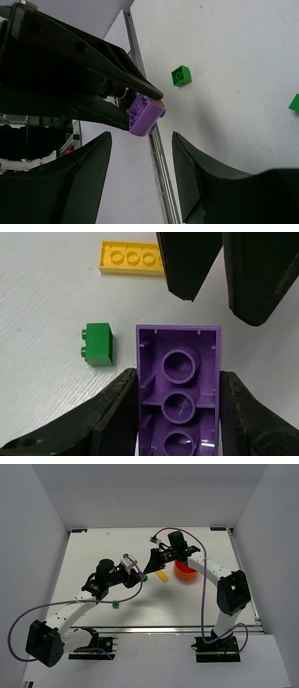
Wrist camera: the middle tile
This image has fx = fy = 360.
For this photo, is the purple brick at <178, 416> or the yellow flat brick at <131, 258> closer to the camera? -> The purple brick
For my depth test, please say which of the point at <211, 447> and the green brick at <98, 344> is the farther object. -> The green brick at <98, 344>
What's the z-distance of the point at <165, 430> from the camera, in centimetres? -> 13.9cm
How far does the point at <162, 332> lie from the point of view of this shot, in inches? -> 5.3in
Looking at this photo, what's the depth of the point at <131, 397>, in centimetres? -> 12.2cm
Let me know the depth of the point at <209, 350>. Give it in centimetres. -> 13.3cm
